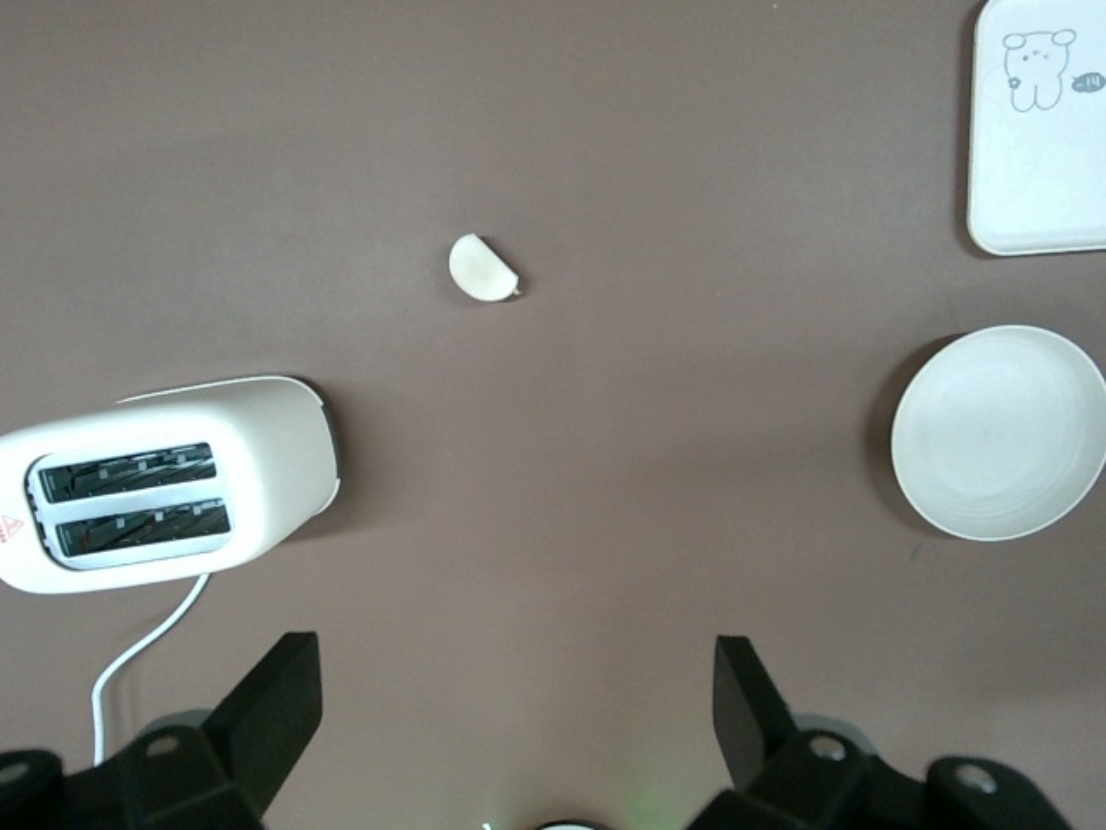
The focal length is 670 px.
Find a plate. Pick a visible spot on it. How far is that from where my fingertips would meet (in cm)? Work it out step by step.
Where the fingertips would meet: at (516, 675), depth ~ 16.4 cm
Plate: at (999, 419), depth ~ 61.8 cm
Ahead = object depth - fingertip depth = 61.8 - 16.4 = 45.4 cm
Right of the fingertips ~ 42.1 cm
Down from the fingertips ~ -6.5 cm
Total distance = sqrt(ahead**2 + right**2 + down**2) = sqrt(45.4**2 + 42.1**2 + (-6.5)**2) = 62.3 cm
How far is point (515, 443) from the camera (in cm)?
63.2
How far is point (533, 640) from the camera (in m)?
0.665
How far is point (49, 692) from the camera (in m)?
0.677
